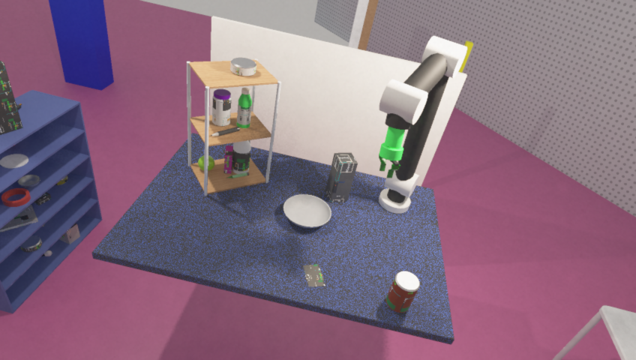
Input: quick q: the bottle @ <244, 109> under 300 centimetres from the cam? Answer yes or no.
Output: yes
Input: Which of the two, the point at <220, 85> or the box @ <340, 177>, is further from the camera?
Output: the box @ <340, 177>
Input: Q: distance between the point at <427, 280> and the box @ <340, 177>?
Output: approx. 47 centimetres
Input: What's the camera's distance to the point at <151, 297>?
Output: approx. 203 centimetres
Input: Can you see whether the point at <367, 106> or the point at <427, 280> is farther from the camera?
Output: the point at <367, 106>
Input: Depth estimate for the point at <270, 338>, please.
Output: approx. 196 centimetres
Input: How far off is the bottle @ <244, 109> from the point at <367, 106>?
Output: approx. 65 centimetres
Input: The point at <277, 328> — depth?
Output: approx. 201 centimetres
